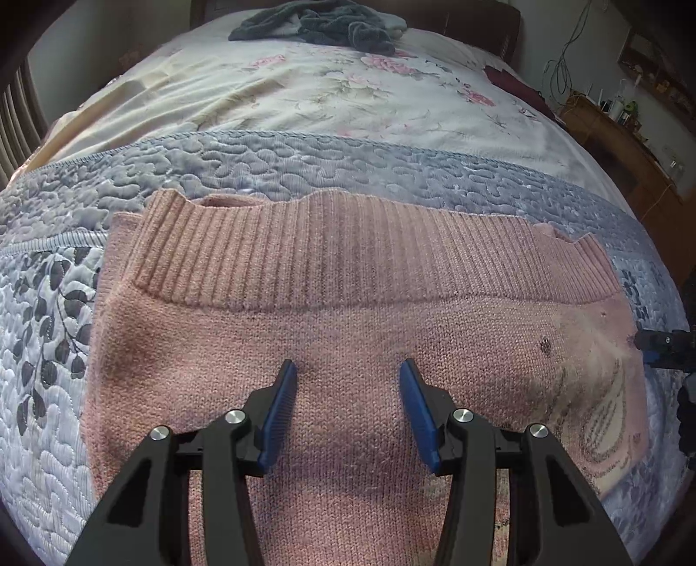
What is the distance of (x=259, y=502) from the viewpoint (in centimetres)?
8.8

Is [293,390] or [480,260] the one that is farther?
[480,260]

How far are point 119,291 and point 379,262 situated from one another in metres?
0.145

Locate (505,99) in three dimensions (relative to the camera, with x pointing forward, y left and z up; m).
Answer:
(0.547, -0.487, 0.609)

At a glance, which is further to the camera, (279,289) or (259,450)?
(279,289)

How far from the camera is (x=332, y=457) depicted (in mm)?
105

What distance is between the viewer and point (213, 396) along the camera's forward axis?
0.352ft

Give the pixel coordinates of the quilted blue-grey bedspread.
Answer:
(57, 348)

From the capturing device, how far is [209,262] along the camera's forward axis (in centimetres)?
14.0

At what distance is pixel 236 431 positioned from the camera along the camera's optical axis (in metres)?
0.069

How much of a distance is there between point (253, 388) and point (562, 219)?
0.410 m

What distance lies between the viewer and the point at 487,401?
0.116m

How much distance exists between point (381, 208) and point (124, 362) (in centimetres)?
17.5

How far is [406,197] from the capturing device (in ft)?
0.819

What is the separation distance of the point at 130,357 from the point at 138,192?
175 millimetres

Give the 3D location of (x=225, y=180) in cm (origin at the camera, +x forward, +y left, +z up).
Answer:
(21.2, 11.3, 10.7)

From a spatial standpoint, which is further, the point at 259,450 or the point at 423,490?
the point at 423,490

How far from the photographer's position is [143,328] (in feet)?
0.341
